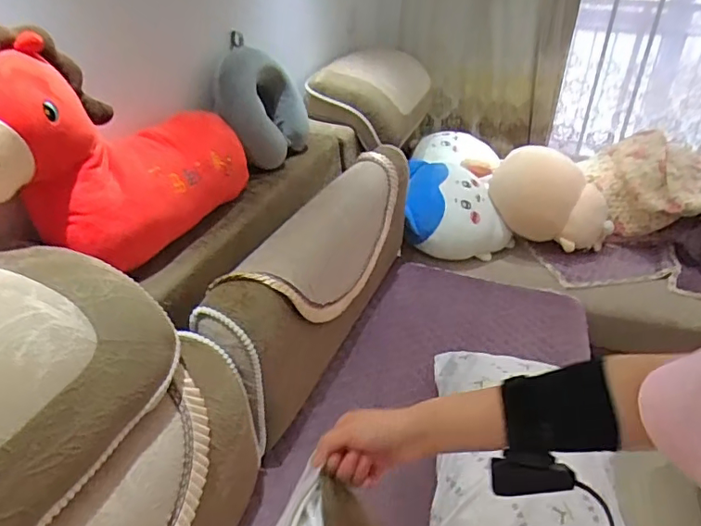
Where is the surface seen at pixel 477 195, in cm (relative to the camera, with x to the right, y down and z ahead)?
(43.8, -23.3, 184.3)

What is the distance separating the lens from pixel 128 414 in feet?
2.269

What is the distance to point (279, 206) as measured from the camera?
1333mm

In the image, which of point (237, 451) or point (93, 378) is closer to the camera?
point (93, 378)

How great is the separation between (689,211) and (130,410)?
1761 mm

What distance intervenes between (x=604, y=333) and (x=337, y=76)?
109.9 cm

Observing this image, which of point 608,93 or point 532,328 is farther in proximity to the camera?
point 608,93

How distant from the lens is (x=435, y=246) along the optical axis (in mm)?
1792

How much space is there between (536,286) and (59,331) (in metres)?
1.437

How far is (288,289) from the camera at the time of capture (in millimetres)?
1034

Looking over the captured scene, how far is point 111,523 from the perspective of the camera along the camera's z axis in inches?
26.03

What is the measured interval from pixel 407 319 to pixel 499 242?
576mm

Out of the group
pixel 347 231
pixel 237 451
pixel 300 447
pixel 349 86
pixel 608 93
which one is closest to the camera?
pixel 237 451

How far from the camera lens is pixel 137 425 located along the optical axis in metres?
0.724

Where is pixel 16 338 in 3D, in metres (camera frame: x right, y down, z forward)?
(-0.375, 0.085, 0.597)

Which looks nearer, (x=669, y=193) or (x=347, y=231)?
(x=347, y=231)

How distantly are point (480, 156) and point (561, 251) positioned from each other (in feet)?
1.879

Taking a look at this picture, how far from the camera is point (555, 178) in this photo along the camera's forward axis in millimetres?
1939

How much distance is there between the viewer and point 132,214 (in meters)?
0.864

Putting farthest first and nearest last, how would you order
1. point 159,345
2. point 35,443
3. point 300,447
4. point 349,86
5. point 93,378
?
point 349,86, point 300,447, point 159,345, point 93,378, point 35,443

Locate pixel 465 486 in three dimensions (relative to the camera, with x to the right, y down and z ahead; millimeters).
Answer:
(187, 363, 864)

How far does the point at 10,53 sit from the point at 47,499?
1.836 ft

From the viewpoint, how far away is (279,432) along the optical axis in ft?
3.634
